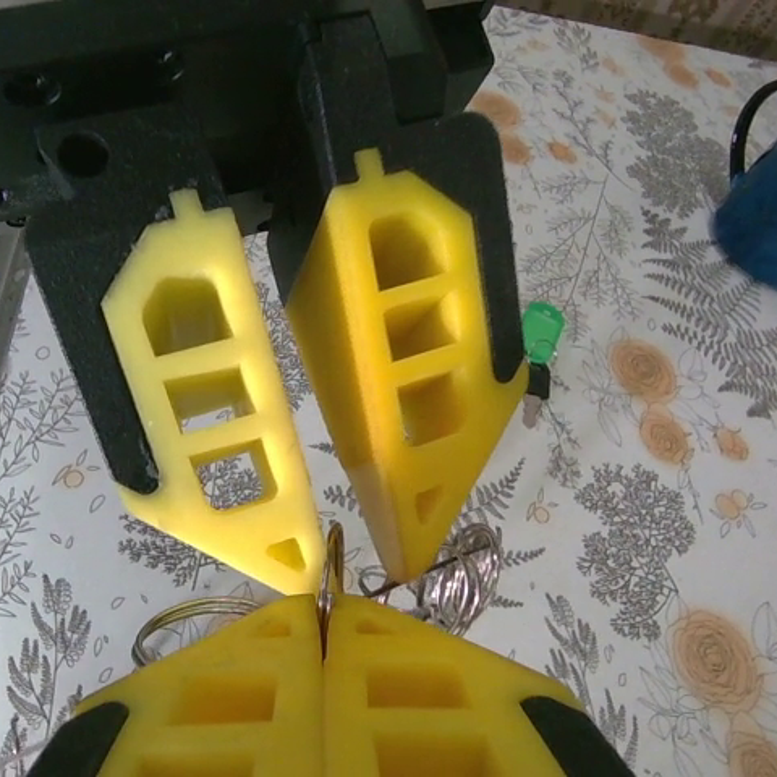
Q1. If you're looking at the blue mug in the image and want to look at the key at pixel <541, 381> next, which way do you shift your gaze, right or left?
1) right
2) left
A1. 2

Q2. Which of the key at pixel <541, 381> or the blue mug would a wiper moving upward from the image's bottom border reach sooner?
1) the blue mug
2) the key
A2. 2

Q3. If the robot pushed the blue mug sideways toward the key at pixel <541, 381>, would it push to the right or left, as seen by the camera?
1) left
2) right
A3. 1

Q4. In image coordinates where y increases downward, which object has the smaller y value: the key at pixel <541, 381> or the blue mug?
1) the blue mug
2) the key
A4. 1

